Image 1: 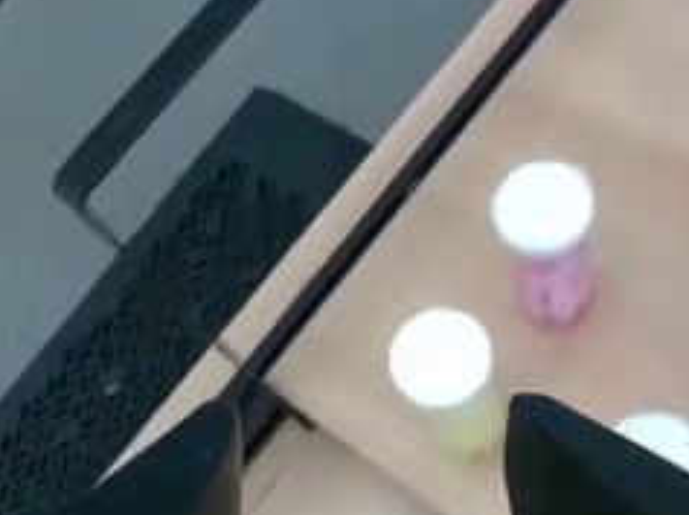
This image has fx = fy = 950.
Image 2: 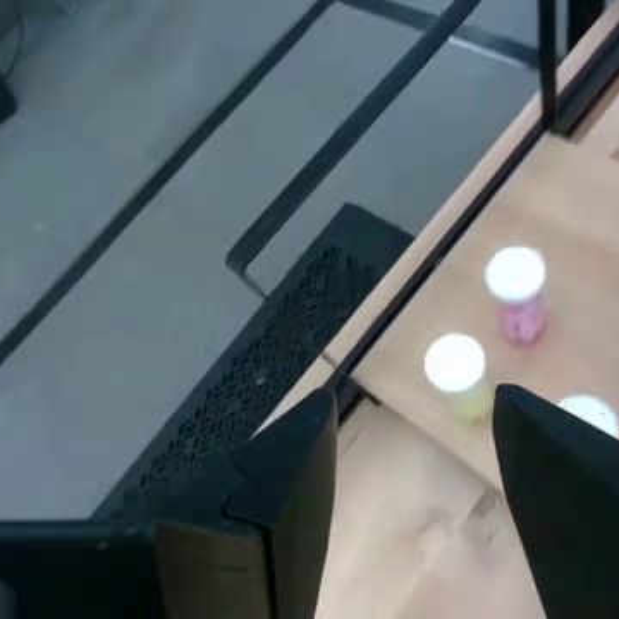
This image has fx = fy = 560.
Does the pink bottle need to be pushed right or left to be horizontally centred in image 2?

left

